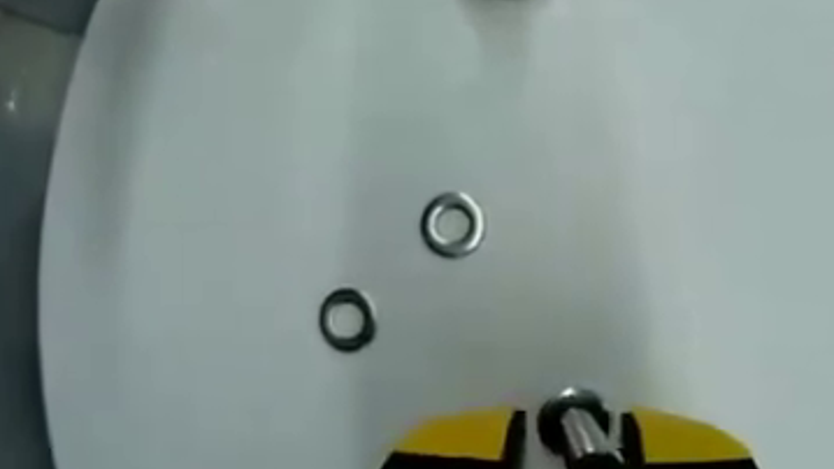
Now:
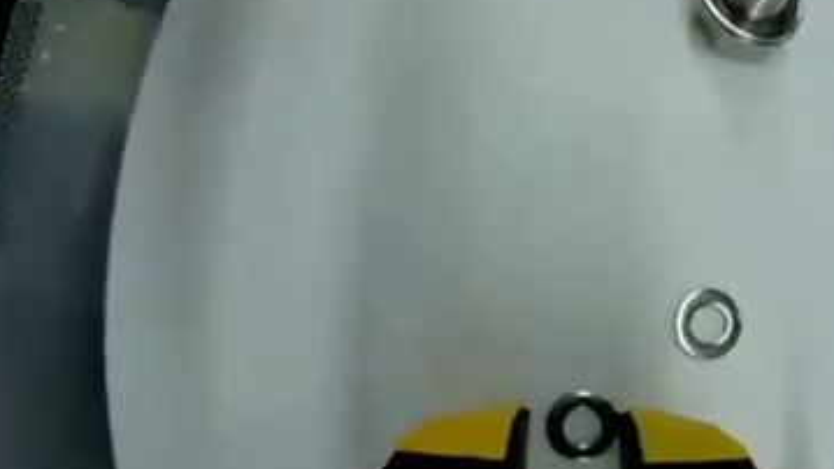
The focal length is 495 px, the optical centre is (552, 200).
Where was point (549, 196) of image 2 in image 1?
[325, 128]
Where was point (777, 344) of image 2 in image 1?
[526, 242]
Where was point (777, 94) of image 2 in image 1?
[536, 18]
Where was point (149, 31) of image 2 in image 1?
[72, 55]
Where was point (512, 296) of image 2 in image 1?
[294, 211]
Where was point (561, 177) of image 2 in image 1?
[335, 113]
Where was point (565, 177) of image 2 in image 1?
[338, 112]
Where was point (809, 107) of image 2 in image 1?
[571, 26]
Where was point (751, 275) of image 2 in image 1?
[497, 178]
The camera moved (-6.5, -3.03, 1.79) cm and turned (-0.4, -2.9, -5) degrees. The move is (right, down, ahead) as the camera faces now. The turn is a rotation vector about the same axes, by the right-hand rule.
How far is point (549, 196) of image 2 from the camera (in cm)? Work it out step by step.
In image 1: (325, 128)
Lens distortion: too large to triangulate
Estimated depth ≈ 13.9 cm
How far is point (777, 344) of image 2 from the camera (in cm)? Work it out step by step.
In image 1: (526, 242)
Lens distortion: too large to triangulate
Estimated depth ≈ 12.6 cm
